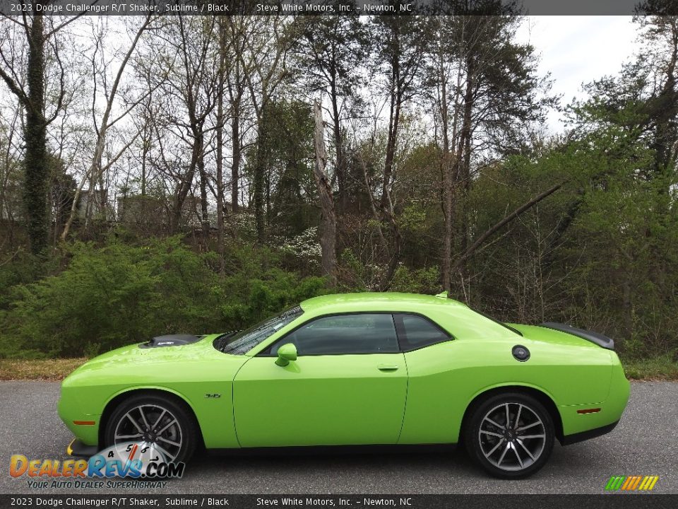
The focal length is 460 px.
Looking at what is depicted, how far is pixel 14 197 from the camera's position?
24094 mm

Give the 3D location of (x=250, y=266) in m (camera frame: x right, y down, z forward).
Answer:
(-2.08, 0.27, 10.86)

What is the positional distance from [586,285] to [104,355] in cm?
1368

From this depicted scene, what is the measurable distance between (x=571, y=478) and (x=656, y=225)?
11.8m

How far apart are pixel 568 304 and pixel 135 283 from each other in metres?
12.4

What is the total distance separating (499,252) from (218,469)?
1517cm

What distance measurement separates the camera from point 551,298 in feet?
47.4

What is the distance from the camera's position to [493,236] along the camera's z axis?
56.9 ft

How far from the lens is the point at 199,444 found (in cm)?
350

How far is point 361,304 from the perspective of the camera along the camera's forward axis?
3775mm

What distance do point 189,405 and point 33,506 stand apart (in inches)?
43.4

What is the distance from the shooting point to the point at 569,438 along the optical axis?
3469mm

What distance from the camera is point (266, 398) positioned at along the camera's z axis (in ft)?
11.0

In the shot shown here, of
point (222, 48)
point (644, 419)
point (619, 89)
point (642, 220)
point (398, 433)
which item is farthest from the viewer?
point (619, 89)

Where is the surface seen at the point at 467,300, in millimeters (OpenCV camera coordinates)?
(3783, 1337, 13609)

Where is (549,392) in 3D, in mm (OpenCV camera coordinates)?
(1556, 1023, 3434)

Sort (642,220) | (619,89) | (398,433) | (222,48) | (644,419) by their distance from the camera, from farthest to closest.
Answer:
(619,89), (222,48), (642,220), (644,419), (398,433)

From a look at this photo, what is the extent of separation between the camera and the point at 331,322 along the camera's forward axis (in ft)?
12.1

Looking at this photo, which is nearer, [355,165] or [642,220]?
[642,220]

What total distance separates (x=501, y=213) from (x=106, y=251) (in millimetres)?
13543

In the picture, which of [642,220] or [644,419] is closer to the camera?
[644,419]

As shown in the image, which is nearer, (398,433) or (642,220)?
(398,433)

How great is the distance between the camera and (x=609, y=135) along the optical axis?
14680 millimetres
